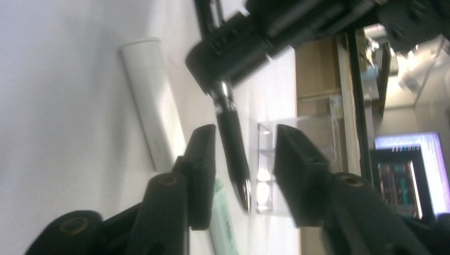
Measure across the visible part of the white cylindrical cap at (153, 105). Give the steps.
Physical size ≈ 2.5 cm
Edge pixels: (137, 110), (174, 100)
Size in pixels = √((174 - 137)² + (110 - 100)²) = 38 px
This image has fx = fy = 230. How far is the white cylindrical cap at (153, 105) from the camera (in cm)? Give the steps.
Distance = focal length · physical size / size in pixels = 230 · 2.5 / 38 = 15.1 cm
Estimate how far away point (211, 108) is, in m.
0.240
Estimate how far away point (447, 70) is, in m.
3.197
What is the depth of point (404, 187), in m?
1.523
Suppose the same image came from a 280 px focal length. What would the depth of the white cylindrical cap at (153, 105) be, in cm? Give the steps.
Distance = focal length · physical size / size in pixels = 280 · 2.5 / 38 = 18.4 cm
